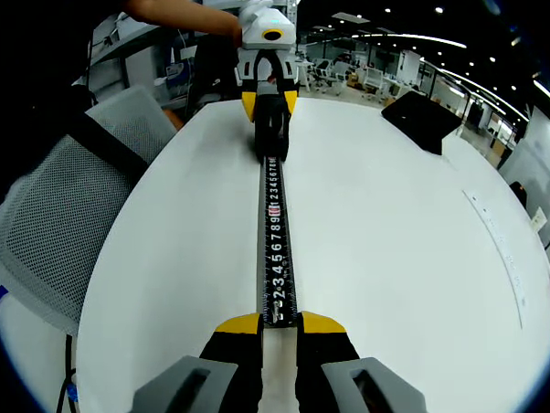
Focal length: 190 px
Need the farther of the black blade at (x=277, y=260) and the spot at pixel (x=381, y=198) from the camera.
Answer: Between the black blade at (x=277, y=260) and the spot at pixel (x=381, y=198), the one lying at greater depth is the spot at pixel (x=381, y=198).
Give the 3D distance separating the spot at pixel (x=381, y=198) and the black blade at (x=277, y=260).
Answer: The estimated distance from the black blade at (x=277, y=260) to the spot at pixel (x=381, y=198) is 15.8 centimetres.
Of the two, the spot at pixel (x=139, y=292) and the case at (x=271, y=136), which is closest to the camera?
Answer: Of the spot at pixel (x=139, y=292) and the case at (x=271, y=136), the shallower in depth is the spot at pixel (x=139, y=292).
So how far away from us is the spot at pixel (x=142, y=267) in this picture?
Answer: From where the picture was taken, the spot at pixel (x=142, y=267) is about 14.7 centimetres away.
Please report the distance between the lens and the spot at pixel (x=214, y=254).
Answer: The distance from the camera to the spot at pixel (x=214, y=254) comes out to 16.2 centimetres.
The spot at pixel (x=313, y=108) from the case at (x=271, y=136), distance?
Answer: The distance of the spot at pixel (x=313, y=108) from the case at (x=271, y=136) is about 30.4 centimetres.
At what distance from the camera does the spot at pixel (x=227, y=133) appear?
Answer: From where the picture was taken, the spot at pixel (x=227, y=133) is about 33.9 centimetres away.
